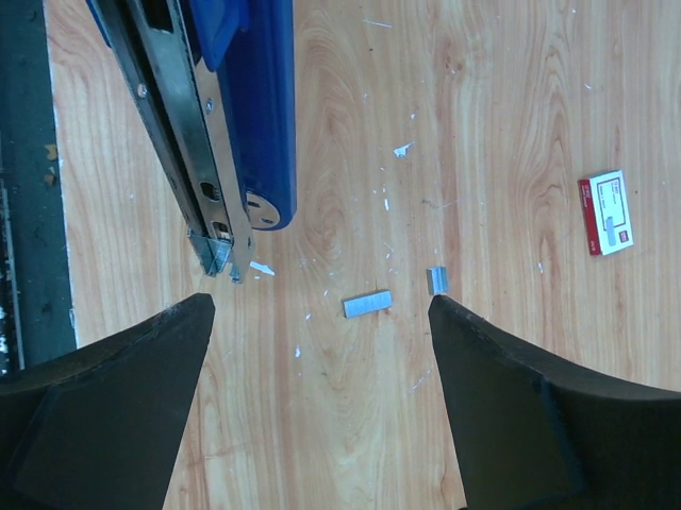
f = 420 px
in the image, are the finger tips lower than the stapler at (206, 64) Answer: Yes.
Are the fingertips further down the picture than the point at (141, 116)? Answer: Yes.
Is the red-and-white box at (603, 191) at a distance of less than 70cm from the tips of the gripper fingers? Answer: yes
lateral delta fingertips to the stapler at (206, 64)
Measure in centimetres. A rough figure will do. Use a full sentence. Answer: To be in line with the stapler at (206, 64), the fingertips should slide 2cm left.
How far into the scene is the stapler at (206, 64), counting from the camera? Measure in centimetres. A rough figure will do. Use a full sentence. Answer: Relative to the camera, the stapler at (206, 64) sits at a depth of 9cm.
